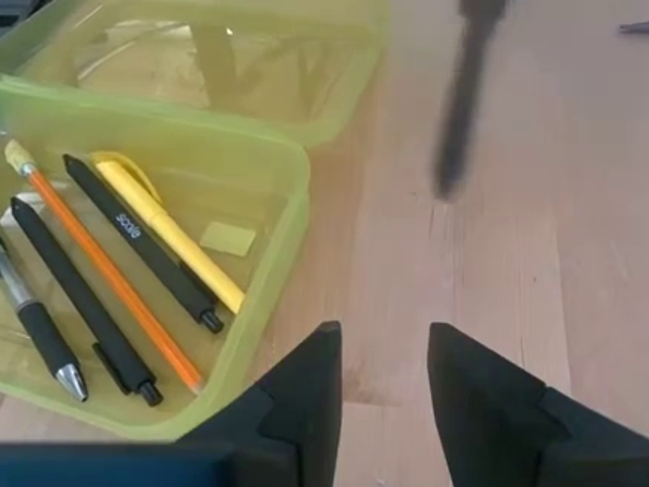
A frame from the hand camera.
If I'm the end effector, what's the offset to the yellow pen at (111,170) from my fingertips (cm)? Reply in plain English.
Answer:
It's 12.9 cm to the left, 1.7 cm up and 15.5 cm forward.
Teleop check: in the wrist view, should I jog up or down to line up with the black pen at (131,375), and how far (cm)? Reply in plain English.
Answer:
You need 5.3 cm down.
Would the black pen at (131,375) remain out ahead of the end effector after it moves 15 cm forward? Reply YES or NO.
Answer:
NO.
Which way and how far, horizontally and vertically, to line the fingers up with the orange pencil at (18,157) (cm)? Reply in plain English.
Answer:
Jog 18.6 cm to the left and 2.2 cm up.
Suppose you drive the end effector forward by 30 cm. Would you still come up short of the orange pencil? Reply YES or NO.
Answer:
NO.
